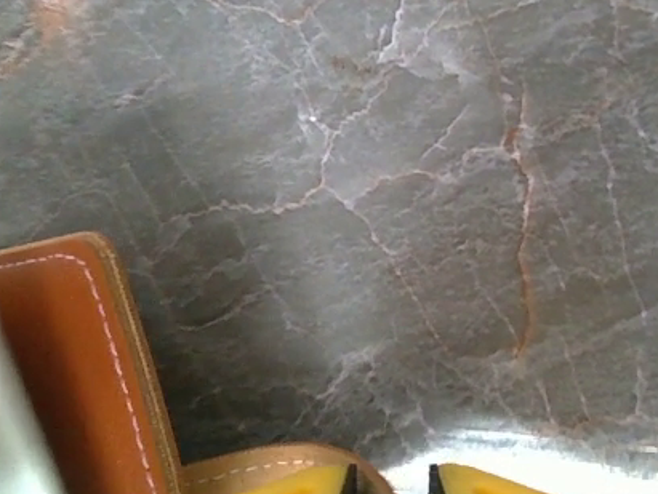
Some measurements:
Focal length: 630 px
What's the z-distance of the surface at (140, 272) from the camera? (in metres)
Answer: 0.124 metres
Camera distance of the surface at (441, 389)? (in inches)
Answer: 4.2 inches
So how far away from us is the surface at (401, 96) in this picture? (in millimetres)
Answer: 99 millimetres
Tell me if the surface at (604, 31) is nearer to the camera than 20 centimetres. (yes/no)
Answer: Yes
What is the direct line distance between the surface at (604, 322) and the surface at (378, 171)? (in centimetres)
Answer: 4.3 centimetres
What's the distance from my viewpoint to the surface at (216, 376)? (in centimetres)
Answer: 12.3 centimetres
